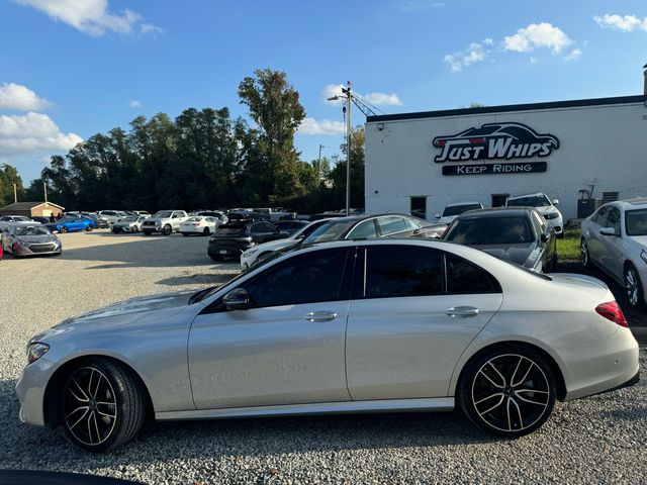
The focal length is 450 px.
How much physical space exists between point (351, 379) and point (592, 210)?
22523 millimetres

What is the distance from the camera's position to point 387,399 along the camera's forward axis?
3.50 metres

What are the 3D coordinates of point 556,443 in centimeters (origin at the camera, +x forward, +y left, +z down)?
(340, -174, 150)

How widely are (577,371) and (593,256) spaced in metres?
6.31

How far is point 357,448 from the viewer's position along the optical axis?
3398mm

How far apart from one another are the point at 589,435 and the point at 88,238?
3289cm

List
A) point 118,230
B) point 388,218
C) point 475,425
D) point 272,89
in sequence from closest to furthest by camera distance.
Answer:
point 475,425
point 388,218
point 118,230
point 272,89

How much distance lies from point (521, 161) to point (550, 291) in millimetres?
21839

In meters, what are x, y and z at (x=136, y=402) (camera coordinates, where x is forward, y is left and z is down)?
(3.46, 1.42, 1.22)

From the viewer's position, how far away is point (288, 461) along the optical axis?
3268 millimetres

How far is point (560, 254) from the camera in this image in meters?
11.1

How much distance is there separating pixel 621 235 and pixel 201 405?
22.8 ft

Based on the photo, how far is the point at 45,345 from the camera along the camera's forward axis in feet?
11.7

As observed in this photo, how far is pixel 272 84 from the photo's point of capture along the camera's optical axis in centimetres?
6350

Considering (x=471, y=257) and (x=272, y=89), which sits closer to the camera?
(x=471, y=257)

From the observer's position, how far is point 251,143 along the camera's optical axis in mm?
67562

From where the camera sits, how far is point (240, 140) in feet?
227

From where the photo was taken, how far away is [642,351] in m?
5.34

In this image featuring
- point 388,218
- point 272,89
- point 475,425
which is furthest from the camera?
point 272,89

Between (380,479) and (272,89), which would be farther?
(272,89)

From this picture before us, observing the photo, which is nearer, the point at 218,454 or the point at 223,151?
the point at 218,454

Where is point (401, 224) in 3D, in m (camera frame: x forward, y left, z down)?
(10.61, -1.83, -0.41)

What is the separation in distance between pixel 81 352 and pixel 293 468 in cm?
182
